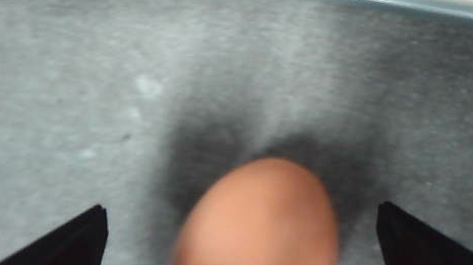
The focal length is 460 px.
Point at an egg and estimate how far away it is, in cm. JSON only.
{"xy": [255, 259], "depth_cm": 11.1}
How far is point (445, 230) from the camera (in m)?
0.14
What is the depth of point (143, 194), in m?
0.15
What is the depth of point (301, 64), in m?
0.15
